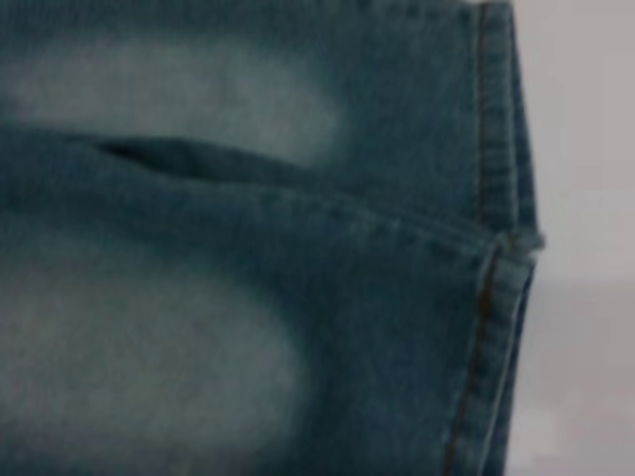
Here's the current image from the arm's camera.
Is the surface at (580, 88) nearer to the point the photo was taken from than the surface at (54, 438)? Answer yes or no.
No

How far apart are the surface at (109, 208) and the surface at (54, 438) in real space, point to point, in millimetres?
93 mm

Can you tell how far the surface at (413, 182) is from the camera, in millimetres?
290 mm

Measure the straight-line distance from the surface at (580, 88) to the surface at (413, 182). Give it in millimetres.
111 mm

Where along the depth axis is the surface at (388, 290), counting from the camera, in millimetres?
257 mm

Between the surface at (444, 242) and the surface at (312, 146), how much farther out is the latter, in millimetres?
43 mm

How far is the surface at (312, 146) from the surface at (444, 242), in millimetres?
86 mm

